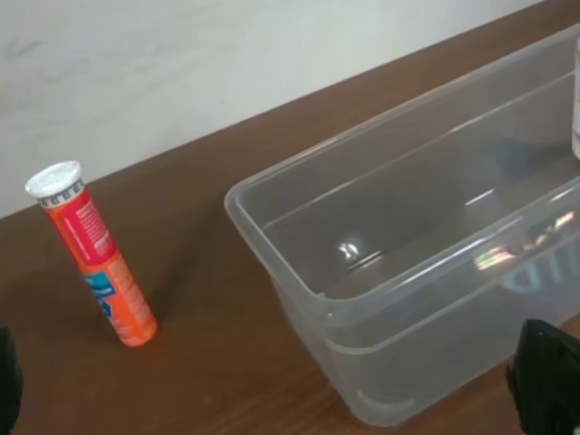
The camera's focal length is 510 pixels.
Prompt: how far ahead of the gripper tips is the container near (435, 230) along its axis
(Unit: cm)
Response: about 24.3 cm

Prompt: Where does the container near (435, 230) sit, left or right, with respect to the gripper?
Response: right

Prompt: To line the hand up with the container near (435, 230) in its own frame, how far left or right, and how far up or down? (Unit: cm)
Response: right by 12.0 cm and down by 13.0 cm

